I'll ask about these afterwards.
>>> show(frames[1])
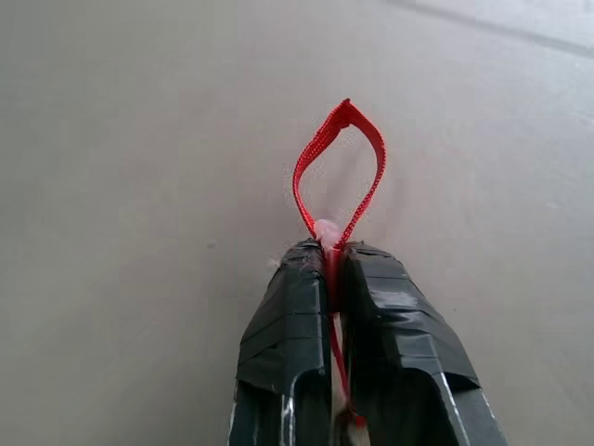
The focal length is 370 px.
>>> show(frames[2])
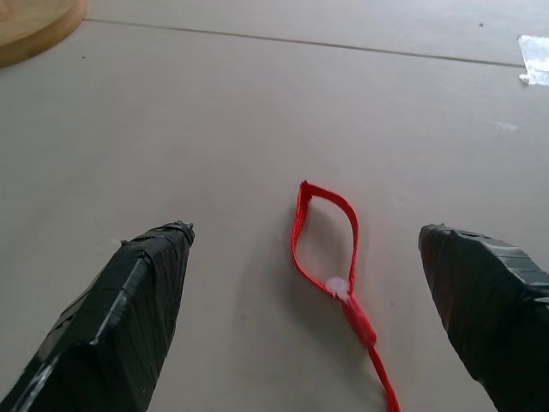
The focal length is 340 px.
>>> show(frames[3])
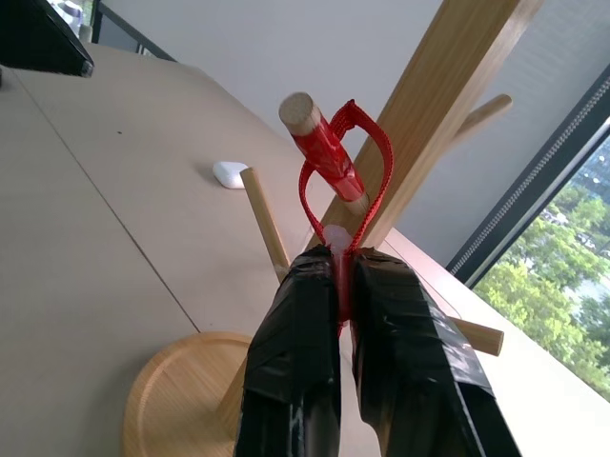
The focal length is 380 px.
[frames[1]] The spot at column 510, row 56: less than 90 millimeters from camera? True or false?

false

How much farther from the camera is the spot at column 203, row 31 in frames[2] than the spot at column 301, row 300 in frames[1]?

192 millimeters

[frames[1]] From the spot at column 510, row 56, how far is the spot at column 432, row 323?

169 millimeters

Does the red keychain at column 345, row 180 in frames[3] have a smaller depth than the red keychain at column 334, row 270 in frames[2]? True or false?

true

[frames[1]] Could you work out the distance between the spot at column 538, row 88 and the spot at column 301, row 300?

164 millimeters

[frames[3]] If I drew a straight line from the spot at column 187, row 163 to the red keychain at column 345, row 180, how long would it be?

432 millimeters

